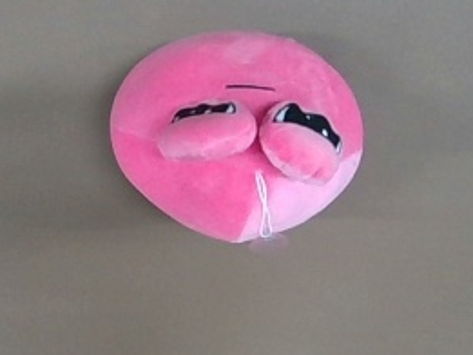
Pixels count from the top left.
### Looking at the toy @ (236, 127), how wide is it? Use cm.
~16.4 centimetres

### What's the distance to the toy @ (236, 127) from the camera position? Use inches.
~16.7 inches

